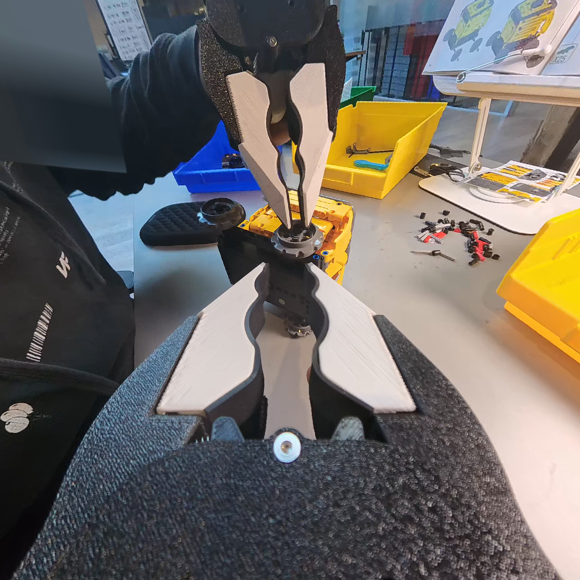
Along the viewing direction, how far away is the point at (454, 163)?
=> 54.7 cm.
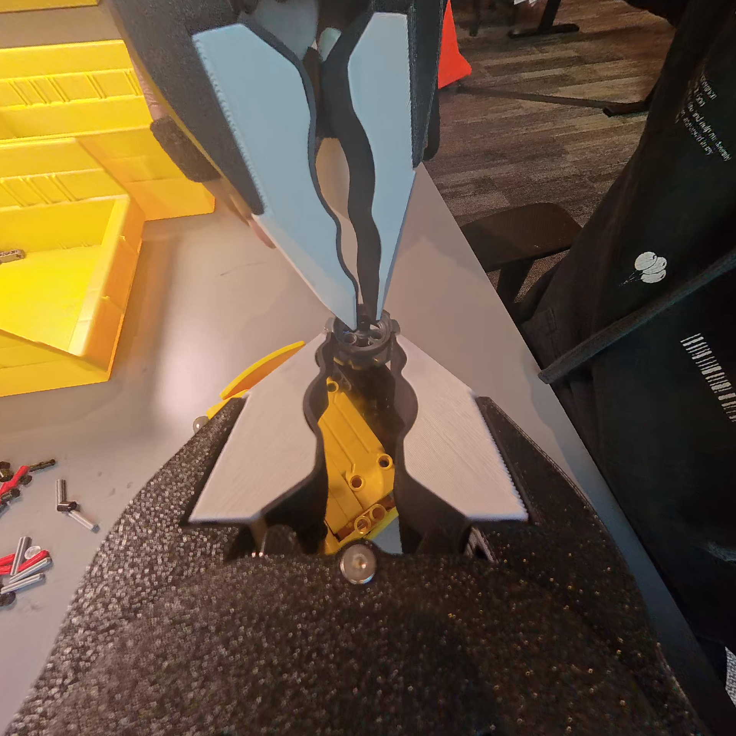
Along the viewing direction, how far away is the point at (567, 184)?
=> 153.2 cm.
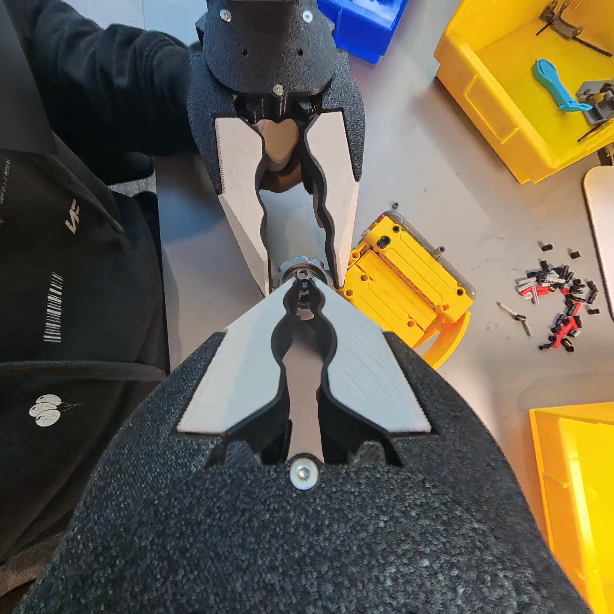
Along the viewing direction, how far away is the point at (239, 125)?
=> 14.2 cm.
